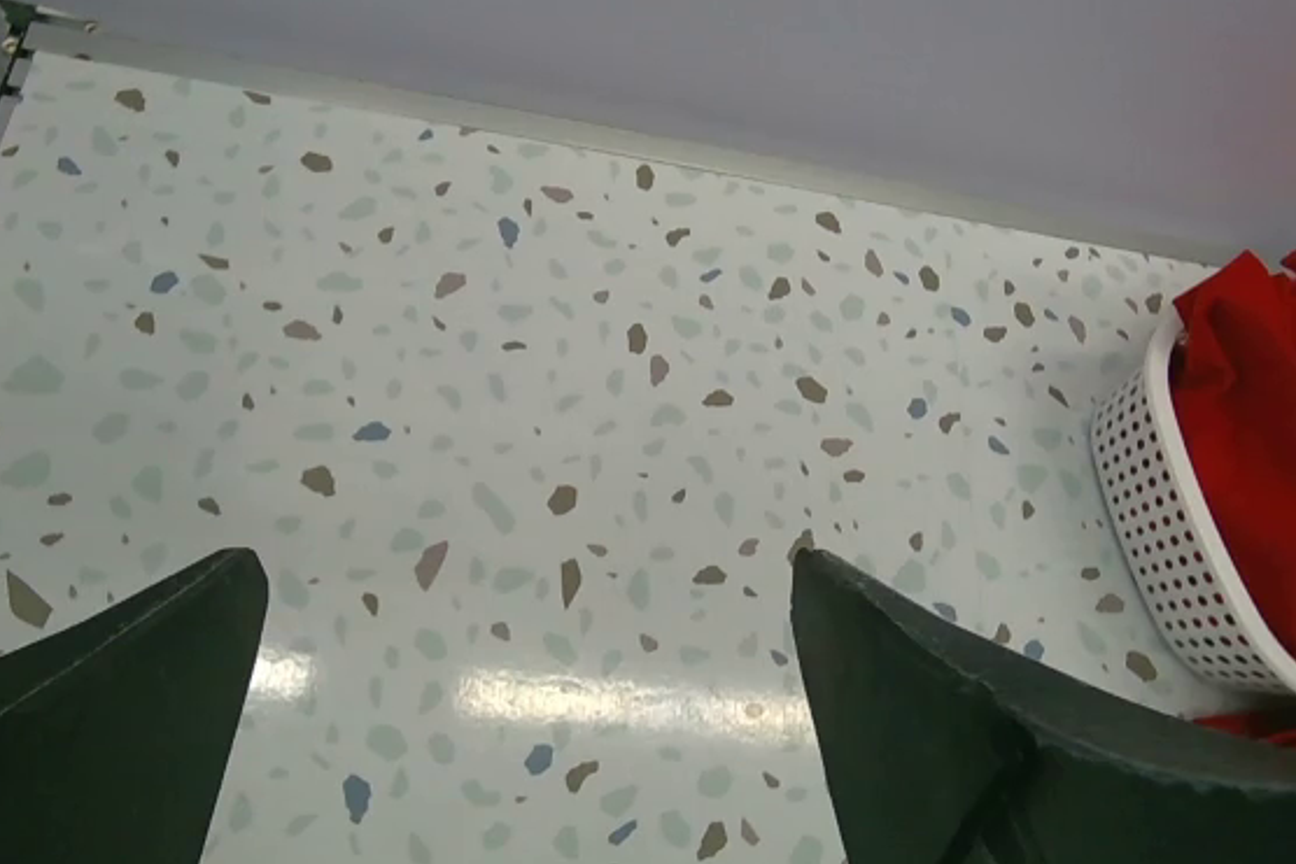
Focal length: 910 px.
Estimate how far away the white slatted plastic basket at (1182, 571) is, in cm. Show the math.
Physical span ≈ 18.0 cm
Edge pixels: (1131, 377), (1240, 687)
Apparent span = √((1240 - 1131)² + (687 - 377)²) = 329 px
Depth = focal length × physical span / apparent span = 910 × 18.0 / 329 = 49.8 cm
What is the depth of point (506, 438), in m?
0.509
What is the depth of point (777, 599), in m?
0.504
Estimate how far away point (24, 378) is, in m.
0.469
